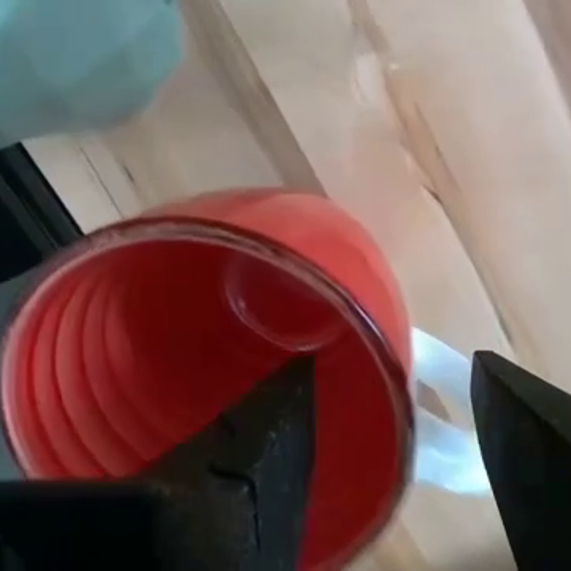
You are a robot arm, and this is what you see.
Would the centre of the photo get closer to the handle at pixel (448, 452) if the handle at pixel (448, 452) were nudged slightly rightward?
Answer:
No.
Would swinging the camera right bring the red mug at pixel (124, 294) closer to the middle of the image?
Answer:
No.
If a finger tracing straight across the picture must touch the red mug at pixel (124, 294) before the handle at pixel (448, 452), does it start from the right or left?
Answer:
Left.
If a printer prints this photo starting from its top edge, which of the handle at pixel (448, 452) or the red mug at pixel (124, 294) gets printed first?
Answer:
The red mug.
